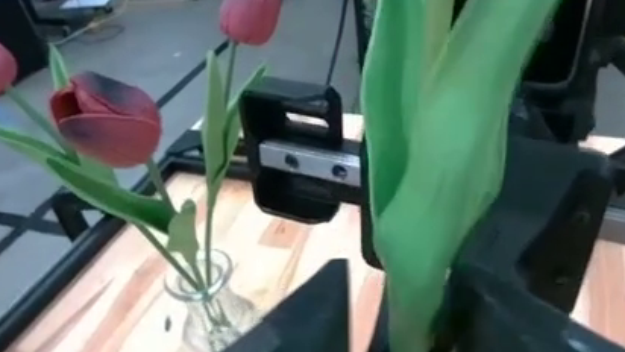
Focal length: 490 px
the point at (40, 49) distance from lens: 320.1 centimeters.
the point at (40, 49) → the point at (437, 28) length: 362.5 centimeters.
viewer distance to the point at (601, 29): 14.4 centimeters.
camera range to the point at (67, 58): 331.4 centimeters.
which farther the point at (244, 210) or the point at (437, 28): The point at (244, 210).
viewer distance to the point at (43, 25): 361.2 centimeters.
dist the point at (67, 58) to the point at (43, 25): 51.5 centimeters.
